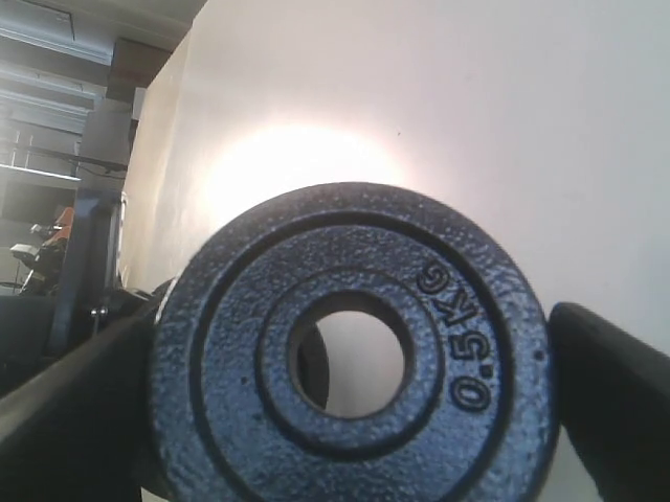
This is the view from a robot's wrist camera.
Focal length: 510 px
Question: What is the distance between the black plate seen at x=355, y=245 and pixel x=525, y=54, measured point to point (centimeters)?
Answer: 10.1 cm

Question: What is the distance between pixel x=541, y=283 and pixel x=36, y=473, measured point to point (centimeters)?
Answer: 12.0 cm

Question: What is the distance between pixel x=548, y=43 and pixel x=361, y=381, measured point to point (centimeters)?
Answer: 13.5 cm

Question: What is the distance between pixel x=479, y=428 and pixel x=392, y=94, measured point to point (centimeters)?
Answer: 16.5 cm

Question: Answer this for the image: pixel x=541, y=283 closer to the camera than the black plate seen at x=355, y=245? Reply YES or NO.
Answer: NO

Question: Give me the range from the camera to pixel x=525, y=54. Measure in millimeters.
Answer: 161 mm

